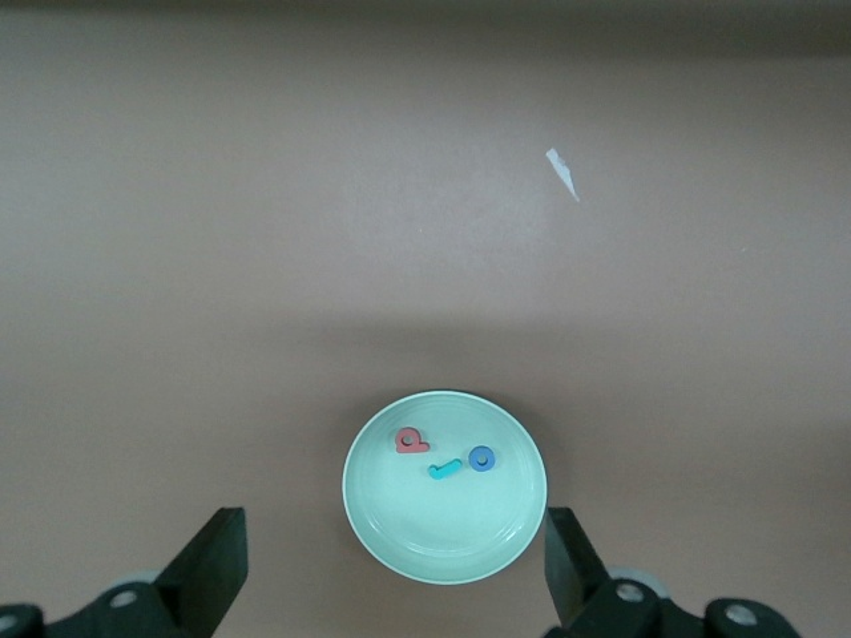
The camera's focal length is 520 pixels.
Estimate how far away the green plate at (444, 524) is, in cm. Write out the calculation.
Actual size ≈ 19.7 cm
Edges: (343, 487), (545, 487)
Apparent size = 545 - 343 = 202 px
Distance = focal length · actual size / apparent size = 520 · 19.7 / 202 = 50.7 cm
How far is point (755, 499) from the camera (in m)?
0.508
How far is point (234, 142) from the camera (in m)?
0.497
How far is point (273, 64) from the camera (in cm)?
48.6
